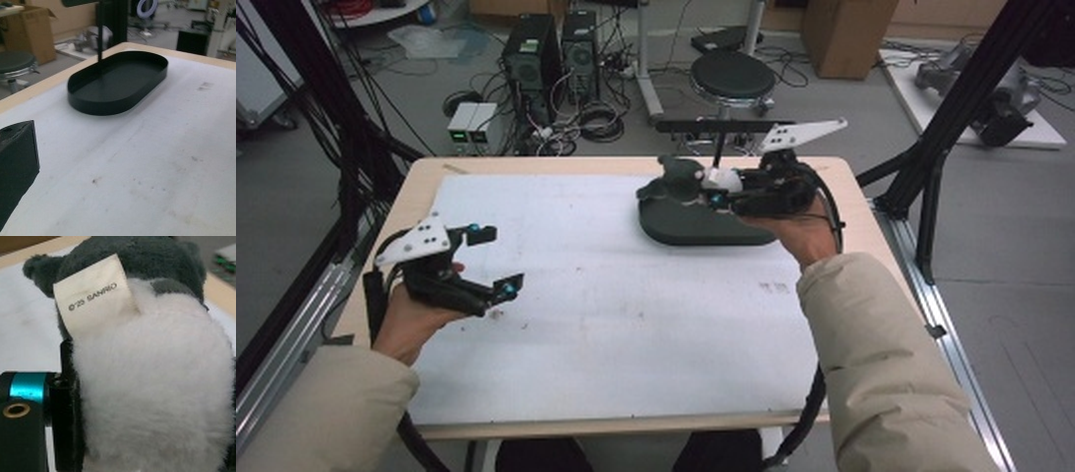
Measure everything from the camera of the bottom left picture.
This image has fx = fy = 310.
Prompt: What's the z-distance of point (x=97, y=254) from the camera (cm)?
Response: 9.7 centimetres.

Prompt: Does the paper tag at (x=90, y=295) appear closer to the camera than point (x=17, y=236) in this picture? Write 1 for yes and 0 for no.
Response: 1

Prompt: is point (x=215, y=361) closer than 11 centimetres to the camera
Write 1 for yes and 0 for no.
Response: 1

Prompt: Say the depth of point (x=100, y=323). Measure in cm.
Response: 8.0 centimetres.

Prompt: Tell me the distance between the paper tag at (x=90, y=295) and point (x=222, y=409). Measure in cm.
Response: 4.5 centimetres.

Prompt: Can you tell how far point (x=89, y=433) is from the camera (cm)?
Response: 8.2 centimetres.

